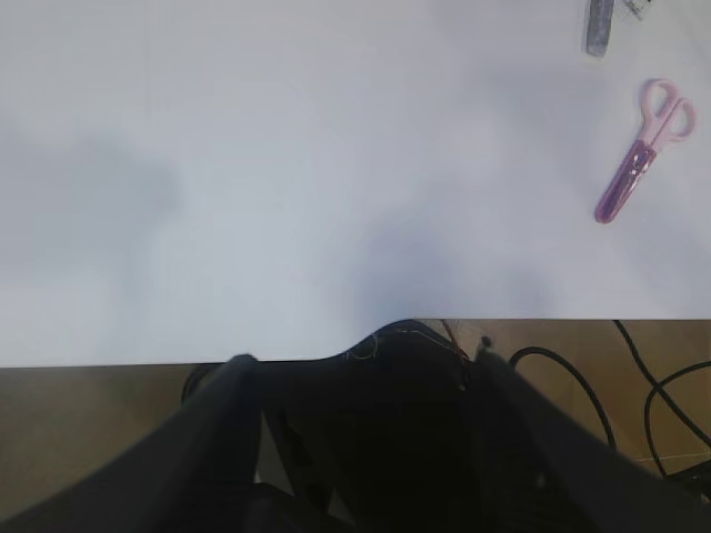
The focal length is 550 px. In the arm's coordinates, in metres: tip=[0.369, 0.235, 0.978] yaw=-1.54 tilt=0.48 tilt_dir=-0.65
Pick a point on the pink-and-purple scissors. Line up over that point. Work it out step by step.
Pink-and-purple scissors: at (641, 150)
Where the gripper would land: (250, 300)
Gap right in the image ≈ 0.286 m
Gap up in the image ≈ 0.106 m
Image right, in the arm's axes = (cos(yaw), sin(yaw)) = (cos(-1.54), sin(-1.54)) = (0.031, -1.000)
Image up, in the arm's axes = (-sin(yaw), cos(yaw)) = (1.000, 0.031)
Move = gap right × image right + gap up × image up = 0.286 × (0.031, -1.000) + 0.106 × (1.000, 0.031) = (0.115, -0.283) m
New position = tip + move = (0.369, 0.235) + (0.115, -0.283) = (0.484, -0.048) m
Length of the move = √(0.115² + (-0.283)²) = 0.305 m
Lined up before moving (within 0.02 m)? 0.305 ≥ 0.02, so no
